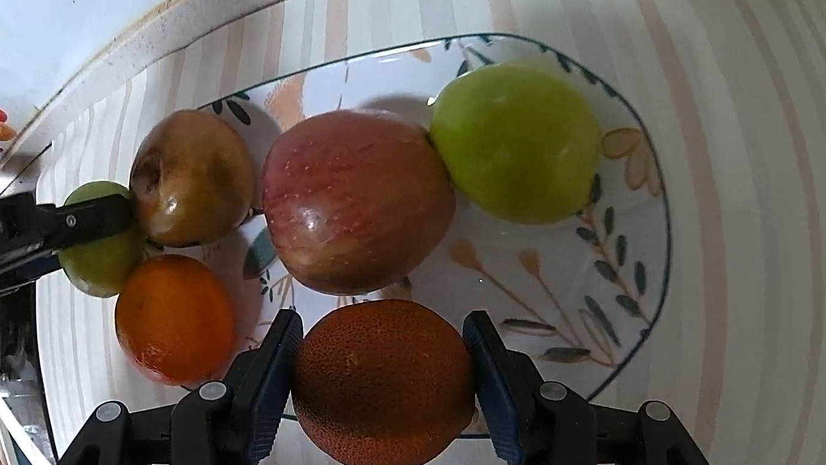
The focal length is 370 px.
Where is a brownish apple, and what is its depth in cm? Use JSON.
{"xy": [191, 175], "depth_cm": 14.2}
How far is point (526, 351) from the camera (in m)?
0.133
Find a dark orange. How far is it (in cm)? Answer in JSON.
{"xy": [381, 384], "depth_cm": 8.3}
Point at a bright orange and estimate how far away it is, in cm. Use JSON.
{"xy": [173, 317], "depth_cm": 14.2}
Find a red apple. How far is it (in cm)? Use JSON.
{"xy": [357, 199], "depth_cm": 10.8}
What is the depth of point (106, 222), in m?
0.139
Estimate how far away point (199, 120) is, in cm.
15.0
